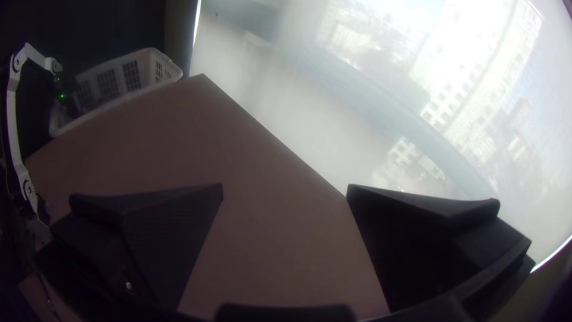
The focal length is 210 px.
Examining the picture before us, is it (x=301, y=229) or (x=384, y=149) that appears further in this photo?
(x=384, y=149)

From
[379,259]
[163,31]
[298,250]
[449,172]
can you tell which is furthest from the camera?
[163,31]

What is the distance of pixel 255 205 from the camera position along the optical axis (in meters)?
0.409

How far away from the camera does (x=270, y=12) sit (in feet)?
1.956

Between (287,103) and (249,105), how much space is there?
0.203m

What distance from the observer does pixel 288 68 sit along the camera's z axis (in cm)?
65.1

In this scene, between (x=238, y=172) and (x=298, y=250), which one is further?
(x=238, y=172)

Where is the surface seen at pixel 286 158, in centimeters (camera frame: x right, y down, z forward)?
(0.1, 5.5, 52.4)

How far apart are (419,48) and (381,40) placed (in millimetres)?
103

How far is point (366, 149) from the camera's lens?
1.939ft

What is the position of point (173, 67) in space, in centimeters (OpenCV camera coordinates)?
(-43.7, -26.9, 66.9)

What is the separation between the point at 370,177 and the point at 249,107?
542 mm

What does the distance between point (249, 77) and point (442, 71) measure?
0.667 m

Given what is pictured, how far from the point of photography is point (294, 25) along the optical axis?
0.569m

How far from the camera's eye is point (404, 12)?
373mm

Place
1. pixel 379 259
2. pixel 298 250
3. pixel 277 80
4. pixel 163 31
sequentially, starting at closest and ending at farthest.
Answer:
pixel 379 259 → pixel 298 250 → pixel 277 80 → pixel 163 31

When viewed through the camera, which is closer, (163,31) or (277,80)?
(277,80)

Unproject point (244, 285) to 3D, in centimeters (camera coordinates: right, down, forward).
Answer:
(-7.4, 26.2, 28.6)

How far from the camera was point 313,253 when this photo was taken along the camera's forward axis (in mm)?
362

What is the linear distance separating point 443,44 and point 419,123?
22.0 cm

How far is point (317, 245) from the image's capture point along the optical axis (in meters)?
0.376

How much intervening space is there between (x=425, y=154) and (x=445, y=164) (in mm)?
73

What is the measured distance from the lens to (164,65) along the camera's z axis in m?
0.719
